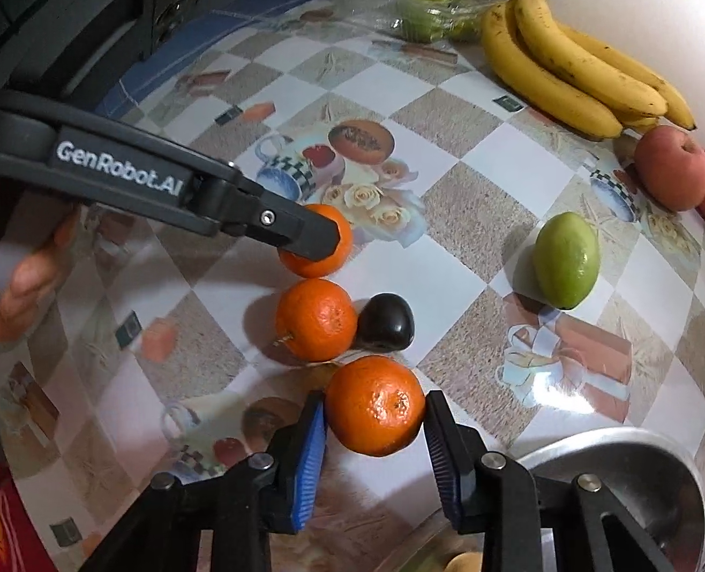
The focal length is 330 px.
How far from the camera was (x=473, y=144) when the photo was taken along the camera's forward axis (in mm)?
209

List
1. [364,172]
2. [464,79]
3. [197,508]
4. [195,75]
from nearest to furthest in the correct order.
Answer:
[197,508] → [364,172] → [464,79] → [195,75]

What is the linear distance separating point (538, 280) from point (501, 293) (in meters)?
0.022

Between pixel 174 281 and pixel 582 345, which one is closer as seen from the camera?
pixel 582 345

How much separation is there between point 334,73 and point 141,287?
24.7 centimetres

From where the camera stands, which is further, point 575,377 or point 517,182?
point 517,182

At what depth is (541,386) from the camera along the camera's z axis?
0.148 metres

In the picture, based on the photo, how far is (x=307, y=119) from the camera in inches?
9.49

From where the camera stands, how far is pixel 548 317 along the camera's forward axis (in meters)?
0.162

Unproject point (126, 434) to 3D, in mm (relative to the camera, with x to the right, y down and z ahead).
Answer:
(-153, 94, 164)

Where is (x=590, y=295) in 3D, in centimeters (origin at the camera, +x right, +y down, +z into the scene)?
(14.4, 0.3, 16.1)

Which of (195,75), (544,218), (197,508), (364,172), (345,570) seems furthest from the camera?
(195,75)

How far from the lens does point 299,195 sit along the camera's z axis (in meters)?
0.212

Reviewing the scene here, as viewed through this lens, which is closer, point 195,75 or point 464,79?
point 464,79

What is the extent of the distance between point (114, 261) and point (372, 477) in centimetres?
24.8

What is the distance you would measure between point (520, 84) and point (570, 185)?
0.106 metres

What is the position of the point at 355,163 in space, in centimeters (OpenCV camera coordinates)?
(0.1, -8.5, 21.6)

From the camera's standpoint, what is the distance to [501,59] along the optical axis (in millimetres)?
218

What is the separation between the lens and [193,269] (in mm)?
202

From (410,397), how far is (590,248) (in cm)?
12.3

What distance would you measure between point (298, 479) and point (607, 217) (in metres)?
0.242

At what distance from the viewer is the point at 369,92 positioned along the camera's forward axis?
24.4cm

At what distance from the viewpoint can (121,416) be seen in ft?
0.555
